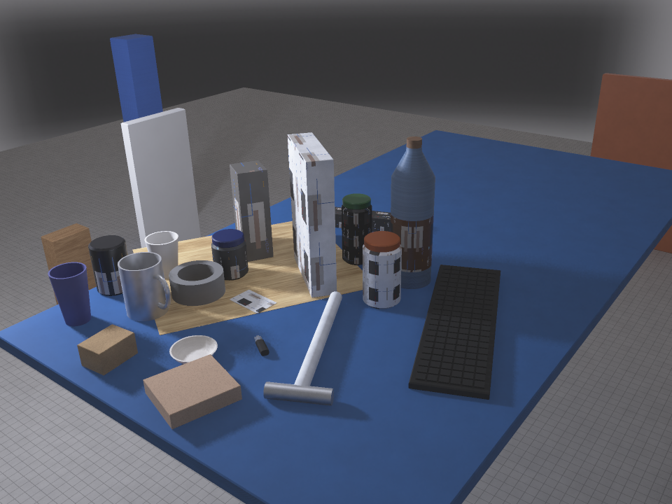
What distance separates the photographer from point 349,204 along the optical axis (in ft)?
4.71

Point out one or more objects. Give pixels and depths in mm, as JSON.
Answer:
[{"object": "mug", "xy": [144, 286], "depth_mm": 1273}, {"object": "can", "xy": [107, 263], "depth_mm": 1362}]

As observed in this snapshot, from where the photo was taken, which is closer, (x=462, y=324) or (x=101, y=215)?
(x=462, y=324)

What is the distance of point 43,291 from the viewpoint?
334.1cm

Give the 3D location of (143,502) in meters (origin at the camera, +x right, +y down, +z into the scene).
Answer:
(-0.604, 0.786, 2.091)

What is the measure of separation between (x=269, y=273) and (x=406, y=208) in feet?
1.15

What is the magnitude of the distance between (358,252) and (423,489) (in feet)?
2.18

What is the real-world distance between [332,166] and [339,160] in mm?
3883

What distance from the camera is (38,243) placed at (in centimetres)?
386.5

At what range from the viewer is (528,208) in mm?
1777

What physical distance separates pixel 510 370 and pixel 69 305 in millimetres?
820

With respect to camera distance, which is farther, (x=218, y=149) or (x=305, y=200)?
(x=218, y=149)

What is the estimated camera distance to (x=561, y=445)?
2.28m

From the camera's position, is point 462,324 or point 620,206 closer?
point 462,324

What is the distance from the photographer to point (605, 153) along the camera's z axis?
358.2cm

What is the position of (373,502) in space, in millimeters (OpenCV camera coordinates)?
(49, 332, 882)

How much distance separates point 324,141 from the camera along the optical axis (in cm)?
556.3

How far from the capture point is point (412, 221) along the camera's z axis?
1.33 metres
